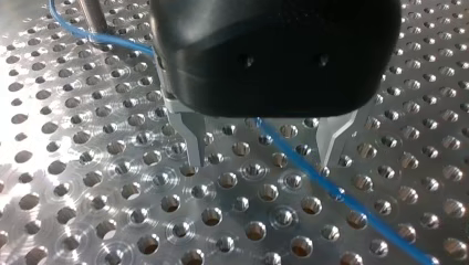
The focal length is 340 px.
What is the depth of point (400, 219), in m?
0.15
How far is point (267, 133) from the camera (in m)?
0.18
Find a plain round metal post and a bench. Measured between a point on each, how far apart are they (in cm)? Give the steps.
Plain round metal post: pixel (93, 17), depth: about 21.5 cm
Bench: pixel (83, 210), depth: about 15.1 cm
Offset across the image: about 11.3 cm
Depth offset = 21.5 - 15.1 = 6.4 cm
Distance = sqrt(offset across the image^2 + depth offset^2) = sqrt(11.3^2 + 6.4^2) = 13.0 cm
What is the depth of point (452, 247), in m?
0.14
